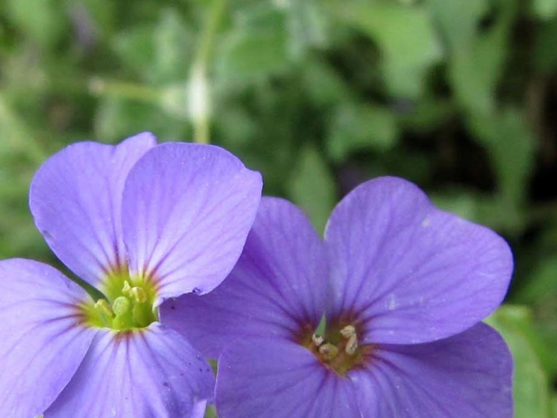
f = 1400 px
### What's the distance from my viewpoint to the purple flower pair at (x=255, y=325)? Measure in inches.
~2.9 inches.

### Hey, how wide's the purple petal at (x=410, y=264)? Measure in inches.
~0.4 inches.

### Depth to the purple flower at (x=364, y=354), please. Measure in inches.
~3.0 inches.

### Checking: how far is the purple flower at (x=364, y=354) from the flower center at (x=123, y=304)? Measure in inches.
~0.5 inches.

